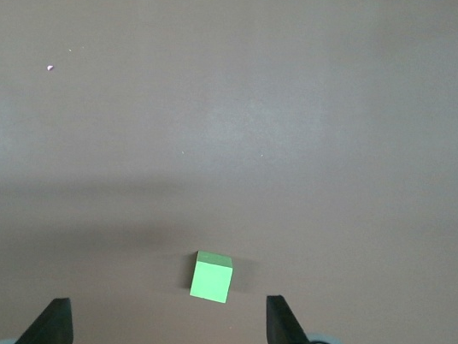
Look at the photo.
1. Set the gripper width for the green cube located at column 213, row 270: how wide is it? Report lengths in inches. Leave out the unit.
2.3
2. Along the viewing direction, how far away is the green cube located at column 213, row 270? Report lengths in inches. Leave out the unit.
21.1
